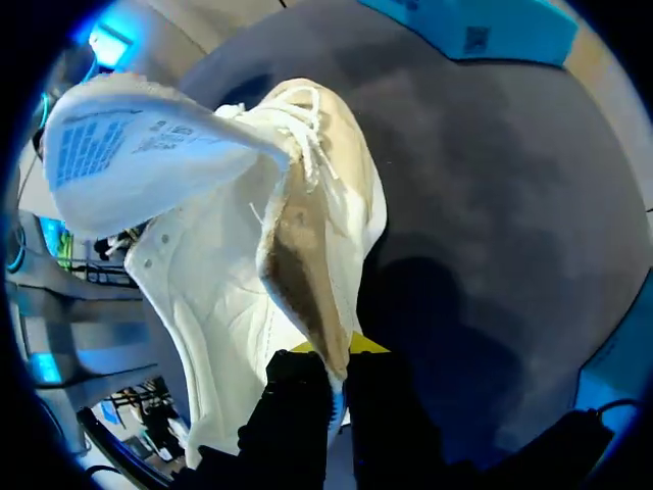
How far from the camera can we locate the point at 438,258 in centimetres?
16.0

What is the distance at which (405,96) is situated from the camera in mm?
180

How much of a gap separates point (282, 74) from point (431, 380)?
1.397 feet

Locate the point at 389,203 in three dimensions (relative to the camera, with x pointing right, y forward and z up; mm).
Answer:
(41, 176, 40)

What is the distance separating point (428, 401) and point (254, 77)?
50.1cm

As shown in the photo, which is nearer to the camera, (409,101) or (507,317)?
(507,317)

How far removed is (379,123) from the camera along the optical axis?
18.6 centimetres

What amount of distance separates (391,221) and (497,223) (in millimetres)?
96

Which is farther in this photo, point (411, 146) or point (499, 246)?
point (411, 146)

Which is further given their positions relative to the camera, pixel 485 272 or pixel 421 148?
pixel 421 148

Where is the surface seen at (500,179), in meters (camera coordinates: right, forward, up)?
(0.146, 0.148, 0.066)

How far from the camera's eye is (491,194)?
0.493 feet

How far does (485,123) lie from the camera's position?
154mm

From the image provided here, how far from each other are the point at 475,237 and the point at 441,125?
0.374 ft

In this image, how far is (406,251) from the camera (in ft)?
0.552

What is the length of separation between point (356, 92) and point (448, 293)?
0.229 metres

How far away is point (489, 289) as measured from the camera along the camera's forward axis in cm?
14.4

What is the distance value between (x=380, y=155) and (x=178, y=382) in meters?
0.454

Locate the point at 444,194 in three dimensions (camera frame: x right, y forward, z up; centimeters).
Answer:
(8.8, 16.3, 4.8)

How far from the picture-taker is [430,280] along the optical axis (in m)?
0.161

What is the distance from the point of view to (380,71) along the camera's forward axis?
0.192 meters
